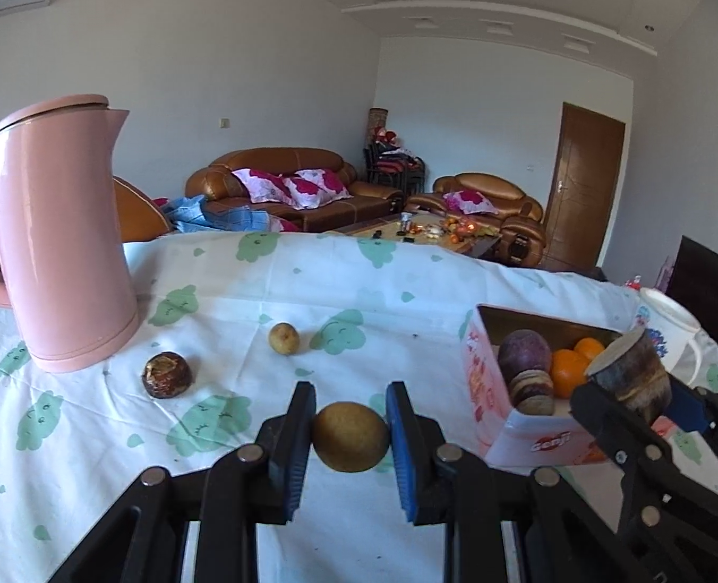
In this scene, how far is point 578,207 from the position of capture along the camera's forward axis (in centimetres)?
345.6

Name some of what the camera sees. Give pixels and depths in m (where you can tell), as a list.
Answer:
- tall pink kettle [59, 243]
- dark brown fruit [167, 375]: 0.198 m
- small yellow fruit [283, 339]: 0.265 m
- pink open box [487, 389]: 0.215 m
- round brown-yellow fruit [350, 436]: 0.097 m

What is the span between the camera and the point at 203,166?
2.416 meters

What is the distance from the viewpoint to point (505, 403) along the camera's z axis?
0.180m

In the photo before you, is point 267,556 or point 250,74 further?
point 250,74

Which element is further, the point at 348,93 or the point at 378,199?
the point at 348,93

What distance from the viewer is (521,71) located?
3.156 m

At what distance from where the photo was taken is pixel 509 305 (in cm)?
34.6

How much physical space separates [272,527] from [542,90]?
4744 mm

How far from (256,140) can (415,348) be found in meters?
3.105

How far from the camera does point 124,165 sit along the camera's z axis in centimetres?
177.8

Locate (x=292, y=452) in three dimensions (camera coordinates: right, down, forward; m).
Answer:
(-0.018, 0.043, 0.078)

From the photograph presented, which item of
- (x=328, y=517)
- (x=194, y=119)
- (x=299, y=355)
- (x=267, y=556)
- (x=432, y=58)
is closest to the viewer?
(x=267, y=556)

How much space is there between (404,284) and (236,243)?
0.195 meters

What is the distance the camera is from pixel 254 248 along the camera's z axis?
0.350 m

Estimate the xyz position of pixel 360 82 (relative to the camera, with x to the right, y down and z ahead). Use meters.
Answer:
(0.044, -2.898, 3.819)

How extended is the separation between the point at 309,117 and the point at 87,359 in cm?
369.4

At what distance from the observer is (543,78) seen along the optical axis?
305.5 centimetres
